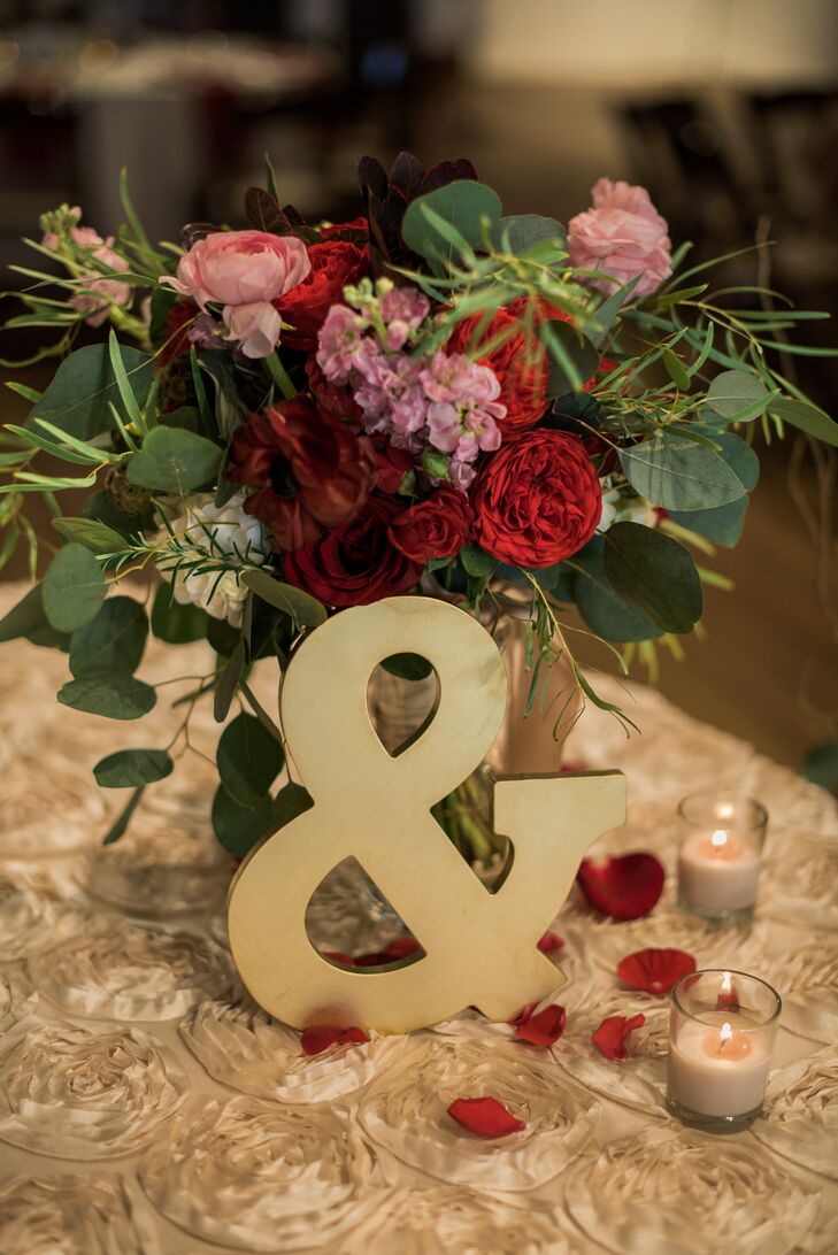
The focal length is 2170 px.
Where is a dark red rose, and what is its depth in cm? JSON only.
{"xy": [301, 469], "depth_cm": 97.7}
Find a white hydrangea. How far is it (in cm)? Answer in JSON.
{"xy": [207, 543], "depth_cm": 106.0}
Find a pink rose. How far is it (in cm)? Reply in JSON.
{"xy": [244, 282], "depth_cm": 99.3}
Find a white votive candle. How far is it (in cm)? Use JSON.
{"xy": [720, 1048], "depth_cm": 101.2}
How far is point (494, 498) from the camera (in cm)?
102.5
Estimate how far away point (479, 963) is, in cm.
108.1
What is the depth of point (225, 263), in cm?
99.1
